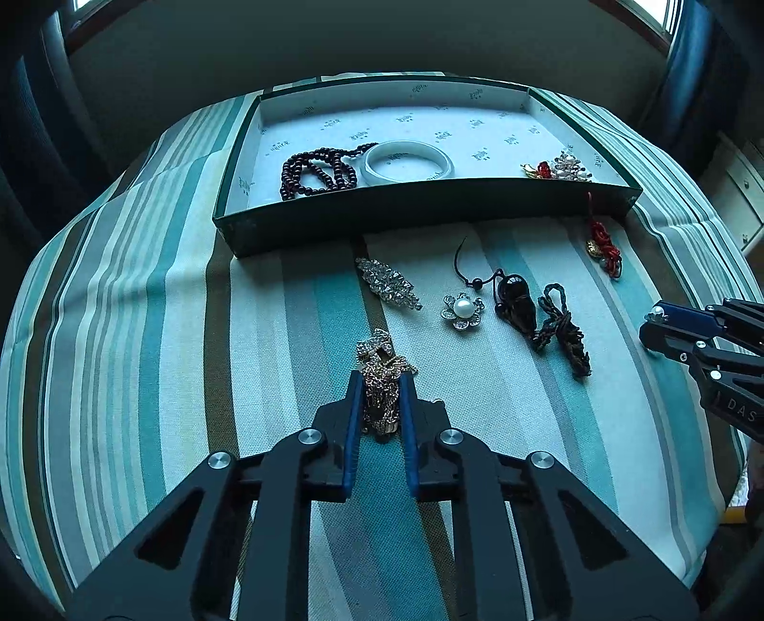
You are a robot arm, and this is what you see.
Suppose the image is mirrored so that its left and right trade places. Is the teal striped cloth at (167,335) then on the left or right side? -> right
Suppose the planner flips the frame vertically. Which side, right or left, holds the red-gold charm? -> right
